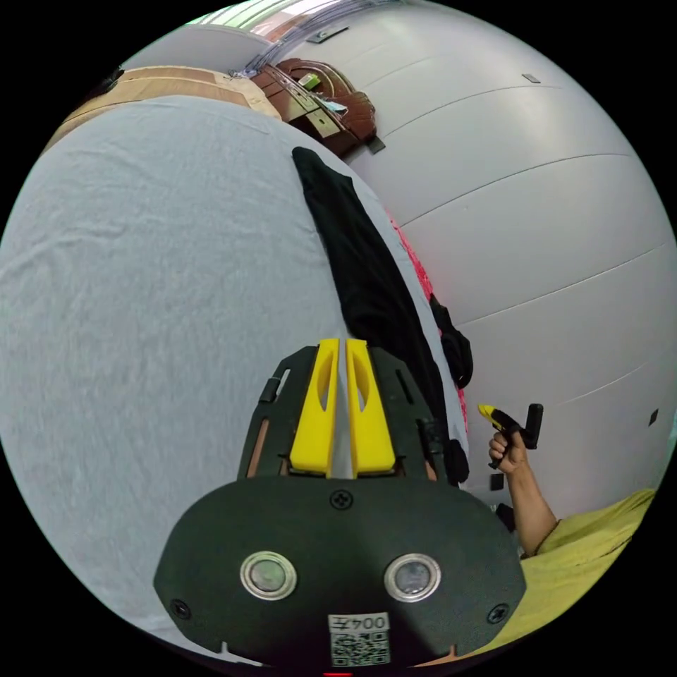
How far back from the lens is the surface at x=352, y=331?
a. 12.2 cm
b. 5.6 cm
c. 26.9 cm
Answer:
c
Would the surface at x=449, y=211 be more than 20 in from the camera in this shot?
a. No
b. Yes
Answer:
b
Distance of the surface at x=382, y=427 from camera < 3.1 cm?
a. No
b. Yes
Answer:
a
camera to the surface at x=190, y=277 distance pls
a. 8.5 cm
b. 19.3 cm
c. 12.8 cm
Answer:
c
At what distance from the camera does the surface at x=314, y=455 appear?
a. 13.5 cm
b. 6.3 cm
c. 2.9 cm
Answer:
b
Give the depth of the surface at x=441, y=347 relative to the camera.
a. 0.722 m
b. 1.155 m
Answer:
a
